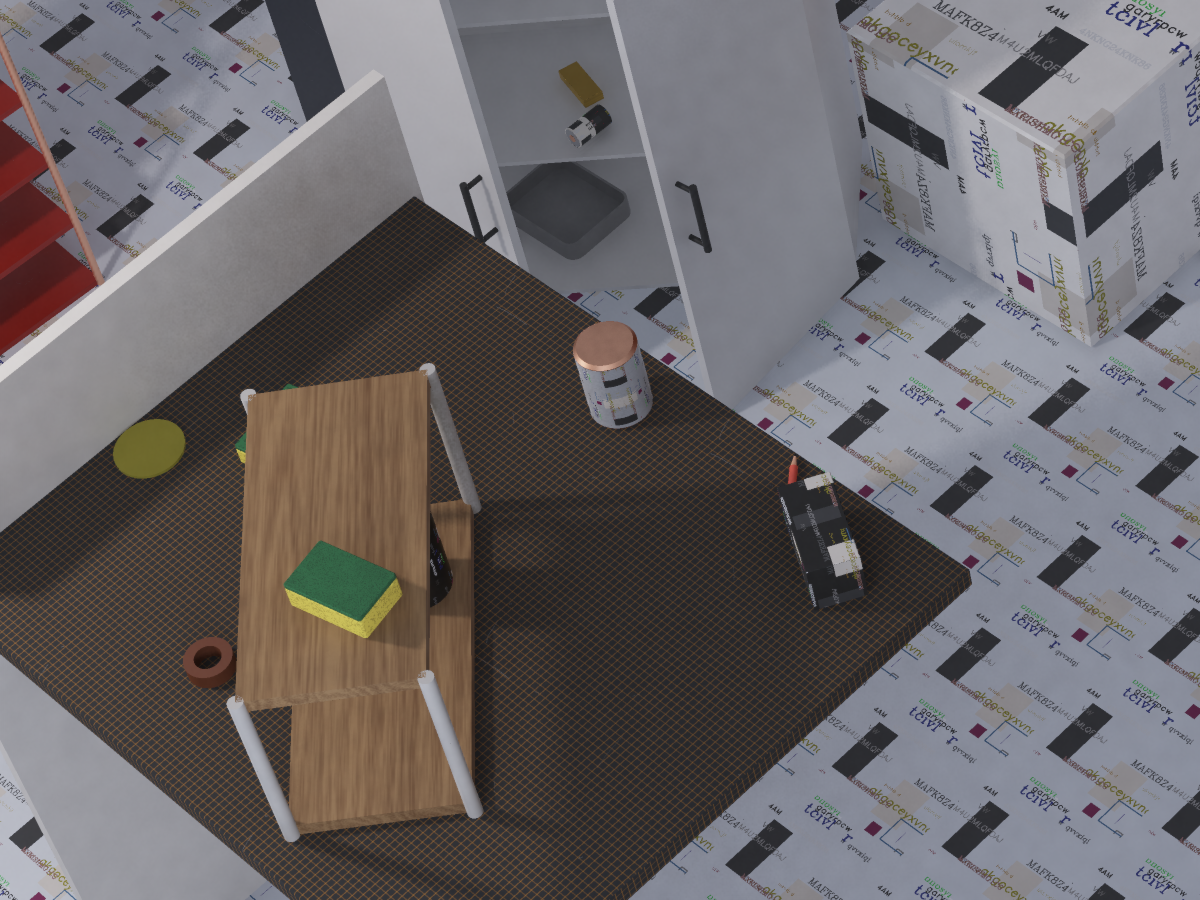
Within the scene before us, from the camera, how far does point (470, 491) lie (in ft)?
14.88

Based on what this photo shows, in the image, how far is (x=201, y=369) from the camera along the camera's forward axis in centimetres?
478.5

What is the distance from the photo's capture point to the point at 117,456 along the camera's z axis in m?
4.72

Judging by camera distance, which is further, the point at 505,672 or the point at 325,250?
the point at 325,250

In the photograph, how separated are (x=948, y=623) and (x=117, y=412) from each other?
1.29 m

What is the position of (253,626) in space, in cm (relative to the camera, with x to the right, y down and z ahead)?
(-36.0, 18.4, 420.2)

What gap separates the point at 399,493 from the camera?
14.045 ft

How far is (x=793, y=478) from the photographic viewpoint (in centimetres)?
449.8

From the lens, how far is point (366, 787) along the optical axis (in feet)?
14.19

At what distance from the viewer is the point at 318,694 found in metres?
4.13

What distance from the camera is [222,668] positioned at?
446.4cm

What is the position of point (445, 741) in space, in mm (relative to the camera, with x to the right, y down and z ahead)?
(-160, 302, 4187)

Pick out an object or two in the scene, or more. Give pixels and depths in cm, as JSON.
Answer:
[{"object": "sponge", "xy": [343, 589], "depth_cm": 416.4}]

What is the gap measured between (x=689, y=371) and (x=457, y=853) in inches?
65.54

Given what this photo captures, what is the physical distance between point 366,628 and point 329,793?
26.0 cm

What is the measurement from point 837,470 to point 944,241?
411mm

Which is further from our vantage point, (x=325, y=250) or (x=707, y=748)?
(x=325, y=250)

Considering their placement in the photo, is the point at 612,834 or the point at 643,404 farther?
the point at 643,404
